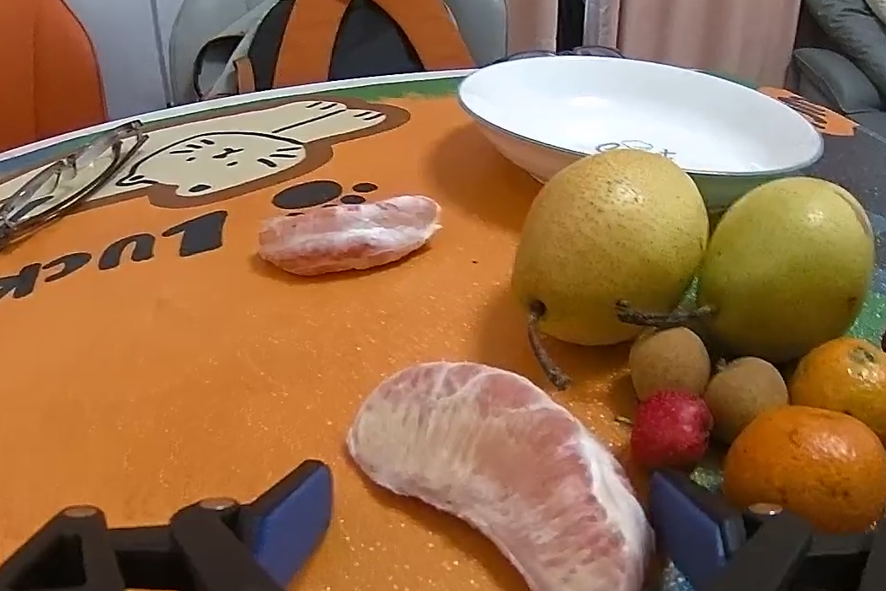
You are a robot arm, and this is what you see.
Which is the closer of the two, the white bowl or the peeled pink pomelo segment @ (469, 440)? peeled pink pomelo segment
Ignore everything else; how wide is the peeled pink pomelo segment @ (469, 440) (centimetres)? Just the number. 3.6
